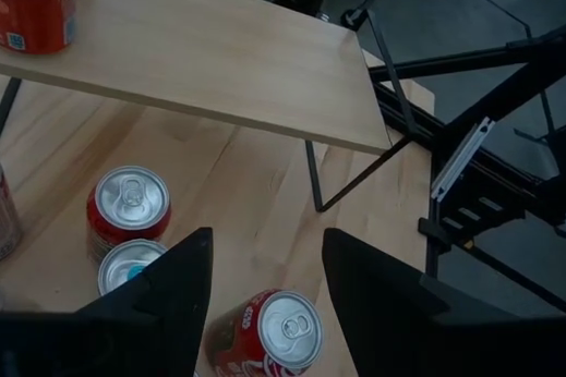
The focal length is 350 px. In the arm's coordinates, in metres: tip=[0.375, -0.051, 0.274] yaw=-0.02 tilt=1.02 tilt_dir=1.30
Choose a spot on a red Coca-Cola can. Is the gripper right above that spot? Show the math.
Red Coca-Cola can: pixel (128, 208)
Going straight down, the gripper lands at: (136, 369)
Gap right in the image ≈ -0.039 m
Gap up in the image ≈ 0.089 m
Image right, in the arm's axes = (cos(yaw), sin(yaw)) = (cos(-0.02), sin(-0.02)) = (1.000, -0.020)
Image up, in the arm's axes = (-sin(yaw), cos(yaw)) = (0.020, 1.000)
Move = gap right × image right + gap up × image up = -0.039 × (1.000, -0.020) + 0.089 × (0.020, 1.000) = (-0.037, 0.090) m
New position = tip + move = (0.375, -0.051) + (-0.037, 0.090) = (0.338, 0.039) m
Length of the move = √((-0.037)² + 0.090²) = 0.097 m
Lined up (within 0.02 m)? 0.097 ≥ 0.02, so no
